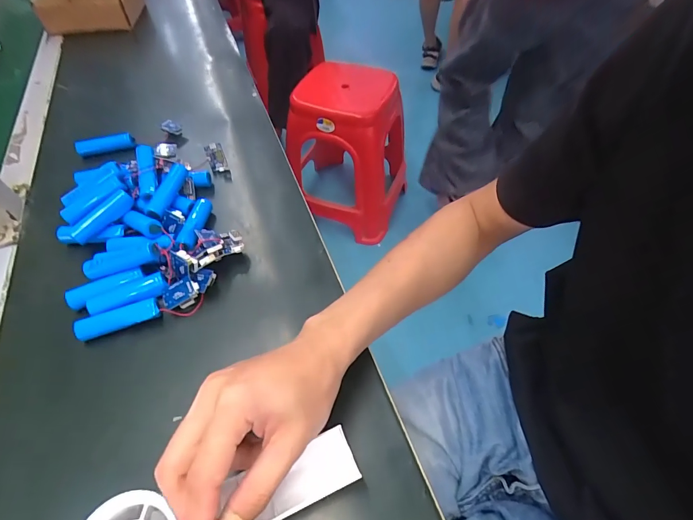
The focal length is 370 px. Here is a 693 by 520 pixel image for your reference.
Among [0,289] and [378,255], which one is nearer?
[0,289]

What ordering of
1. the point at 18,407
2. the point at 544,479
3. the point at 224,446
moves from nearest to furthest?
1. the point at 224,446
2. the point at 18,407
3. the point at 544,479

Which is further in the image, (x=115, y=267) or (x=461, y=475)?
(x=461, y=475)

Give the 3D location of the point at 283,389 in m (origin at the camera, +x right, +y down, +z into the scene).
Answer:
(-0.037, 0.076, 0.221)

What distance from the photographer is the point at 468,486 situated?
387 mm

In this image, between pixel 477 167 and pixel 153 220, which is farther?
pixel 477 167

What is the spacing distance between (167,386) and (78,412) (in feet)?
0.233

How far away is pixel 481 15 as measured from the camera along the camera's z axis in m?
0.798

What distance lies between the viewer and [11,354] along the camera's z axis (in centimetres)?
32.7

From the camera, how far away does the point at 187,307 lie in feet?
1.136

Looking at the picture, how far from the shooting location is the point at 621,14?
776 millimetres

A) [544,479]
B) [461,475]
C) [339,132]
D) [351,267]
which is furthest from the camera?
[351,267]

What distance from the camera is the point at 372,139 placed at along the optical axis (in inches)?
42.46

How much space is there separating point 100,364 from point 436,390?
13.22 inches

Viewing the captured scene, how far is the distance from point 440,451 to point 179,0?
42.49 inches

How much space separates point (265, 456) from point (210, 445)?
3.5 cm

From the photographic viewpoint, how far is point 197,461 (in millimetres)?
199

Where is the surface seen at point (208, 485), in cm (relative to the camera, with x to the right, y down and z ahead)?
(-7.1, 11.6, 19.2)

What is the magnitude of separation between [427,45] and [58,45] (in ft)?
5.894

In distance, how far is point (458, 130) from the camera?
42.20 inches

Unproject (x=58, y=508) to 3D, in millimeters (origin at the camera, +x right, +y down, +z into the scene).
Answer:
(-198, 171, 257)

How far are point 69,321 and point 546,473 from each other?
46.7 centimetres

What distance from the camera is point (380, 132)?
1.086 m
